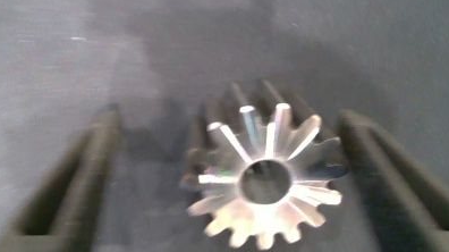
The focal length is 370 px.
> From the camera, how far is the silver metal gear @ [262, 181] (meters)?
0.111m.
